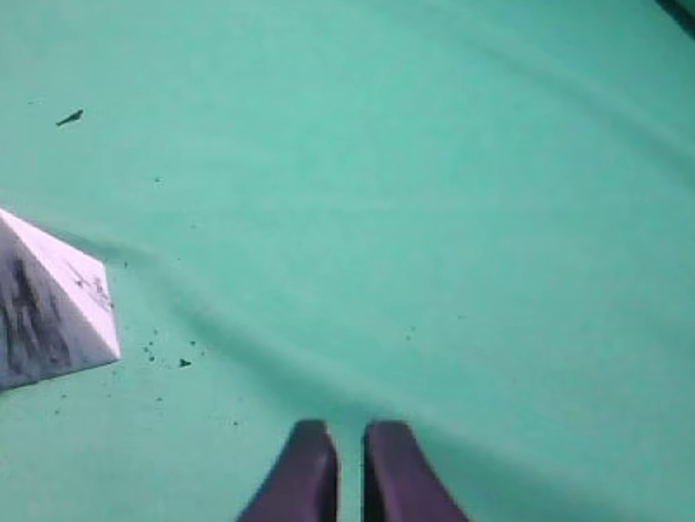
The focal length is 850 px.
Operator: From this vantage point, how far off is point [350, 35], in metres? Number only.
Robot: 0.495
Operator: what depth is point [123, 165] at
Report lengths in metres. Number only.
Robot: 0.404
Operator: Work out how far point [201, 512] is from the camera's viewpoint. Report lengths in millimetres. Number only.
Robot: 261
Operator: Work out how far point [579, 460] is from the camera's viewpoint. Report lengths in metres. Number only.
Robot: 0.267
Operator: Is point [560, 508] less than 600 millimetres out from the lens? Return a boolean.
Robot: true
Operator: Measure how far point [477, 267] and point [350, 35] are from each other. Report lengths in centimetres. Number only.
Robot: 21.5
